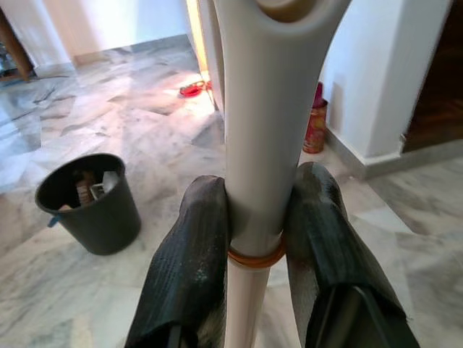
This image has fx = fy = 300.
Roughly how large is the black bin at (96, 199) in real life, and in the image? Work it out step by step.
Physical size ~ 32.9 cm
Edge pixels: (61, 167), (136, 234)
Size in the image = sqrt((136 - 61)**2 + (234 - 167)**2) = 101 px
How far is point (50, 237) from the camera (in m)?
1.080
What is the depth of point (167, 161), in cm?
134.9
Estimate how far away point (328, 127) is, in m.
1.235
